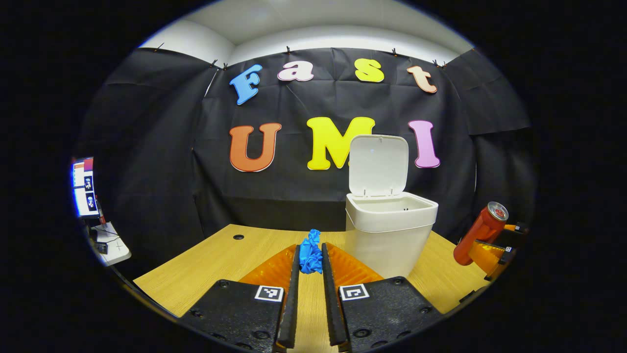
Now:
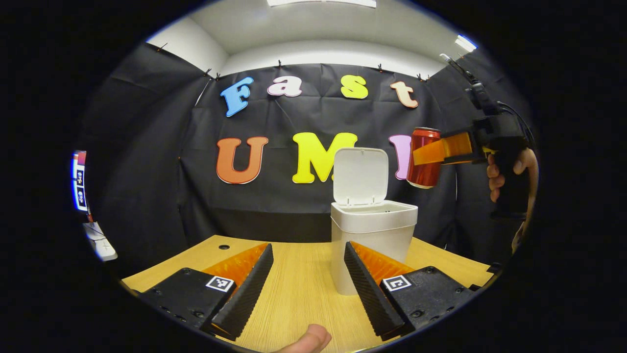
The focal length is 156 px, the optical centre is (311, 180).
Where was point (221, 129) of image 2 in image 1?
[232, 118]
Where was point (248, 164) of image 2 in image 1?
[262, 151]
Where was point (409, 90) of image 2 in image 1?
[427, 75]
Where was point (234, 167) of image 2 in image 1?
[247, 155]
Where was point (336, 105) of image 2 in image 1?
[351, 89]
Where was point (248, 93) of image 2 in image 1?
[257, 80]
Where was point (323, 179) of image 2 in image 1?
[339, 166]
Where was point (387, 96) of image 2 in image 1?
[404, 80]
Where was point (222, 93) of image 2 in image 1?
[231, 82]
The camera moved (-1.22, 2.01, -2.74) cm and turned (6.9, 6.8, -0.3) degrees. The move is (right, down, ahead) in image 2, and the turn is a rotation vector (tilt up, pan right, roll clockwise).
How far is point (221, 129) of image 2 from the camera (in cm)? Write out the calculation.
Same point in image 1: (232, 118)
Lens distortion: too large to triangulate
Depth by eye: about 80.3 cm
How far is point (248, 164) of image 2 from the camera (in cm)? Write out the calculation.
Same point in image 1: (262, 151)
Lens distortion: small
Without the rotation = (262, 151) rotated by (-6.9, -6.8, 0.3) degrees = (242, 169)
Shift in x = 242 - 248 = -6 px, too small to triangulate
Depth by eye: about 78.7 cm
